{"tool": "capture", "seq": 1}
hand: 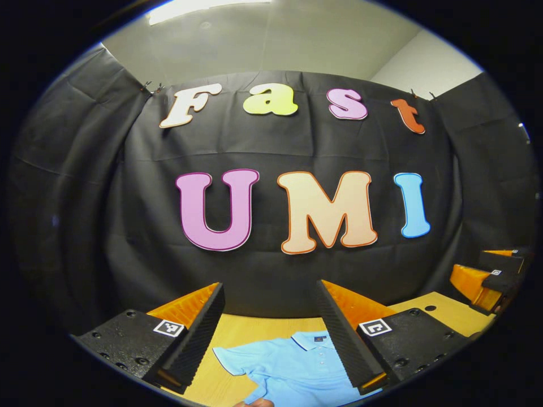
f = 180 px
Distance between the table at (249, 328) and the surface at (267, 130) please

Around 794 millimetres.

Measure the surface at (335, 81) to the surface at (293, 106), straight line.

Around 354 millimetres.

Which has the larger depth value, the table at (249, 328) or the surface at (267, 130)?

The surface at (267, 130).

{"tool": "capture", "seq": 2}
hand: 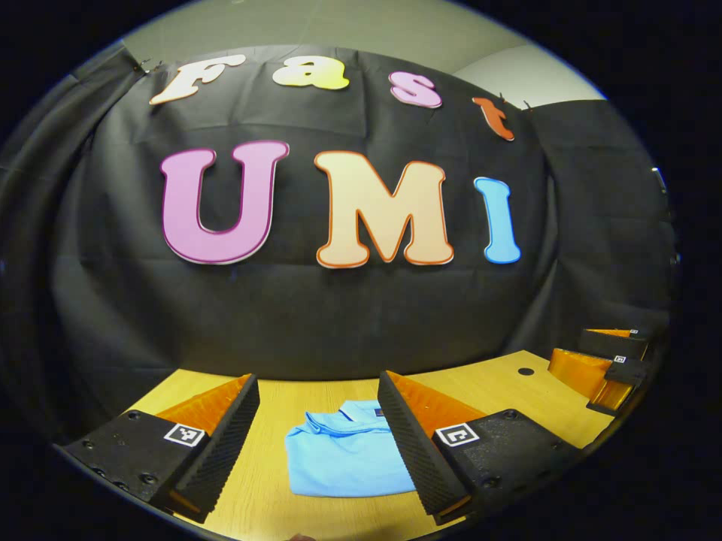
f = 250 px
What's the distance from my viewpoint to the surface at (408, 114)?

Around 533 millimetres.

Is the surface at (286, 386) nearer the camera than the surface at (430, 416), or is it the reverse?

The surface at (430, 416).

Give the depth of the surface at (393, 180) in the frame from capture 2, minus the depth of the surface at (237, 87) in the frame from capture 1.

-180 millimetres.

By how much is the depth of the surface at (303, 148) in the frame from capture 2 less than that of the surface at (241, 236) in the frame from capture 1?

91 millimetres.

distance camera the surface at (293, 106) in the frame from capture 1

Around 640 millimetres.

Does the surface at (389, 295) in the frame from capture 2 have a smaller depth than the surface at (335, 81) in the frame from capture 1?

Yep.

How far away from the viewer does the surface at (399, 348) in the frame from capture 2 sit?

Around 530 millimetres.

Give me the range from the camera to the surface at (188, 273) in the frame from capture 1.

Around 551 millimetres.

